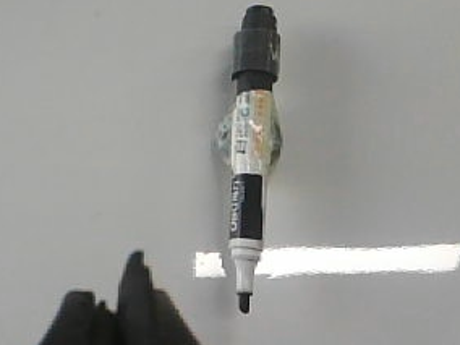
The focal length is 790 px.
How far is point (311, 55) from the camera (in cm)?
38.1
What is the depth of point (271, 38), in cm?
35.5
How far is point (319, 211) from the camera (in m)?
0.365
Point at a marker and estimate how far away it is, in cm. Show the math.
Position in the image: (256, 44)
Edges: (230, 159), (273, 159)
Apparent span = 273 - 230 = 43 px
Actual span ~ 1.9 cm
Distance = focal length * actual span / apparent span = 790 * 1.9 / 43 = 34.9 cm
